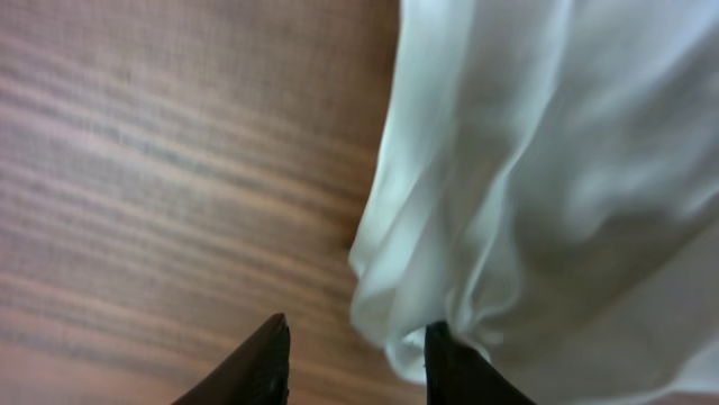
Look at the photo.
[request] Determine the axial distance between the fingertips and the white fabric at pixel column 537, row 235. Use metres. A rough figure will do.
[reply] 0.02
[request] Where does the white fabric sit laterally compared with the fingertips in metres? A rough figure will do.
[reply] 0.05 to the right
